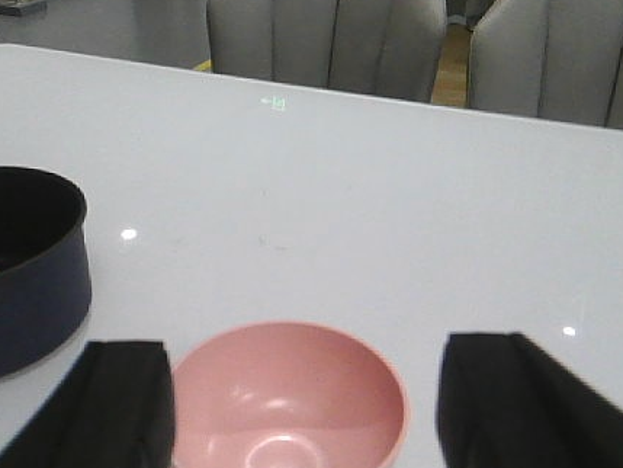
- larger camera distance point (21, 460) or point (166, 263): point (166, 263)
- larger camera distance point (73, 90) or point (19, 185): point (73, 90)
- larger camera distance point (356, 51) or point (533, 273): point (356, 51)
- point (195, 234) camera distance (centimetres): 64.5
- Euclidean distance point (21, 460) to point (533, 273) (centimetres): 57.2
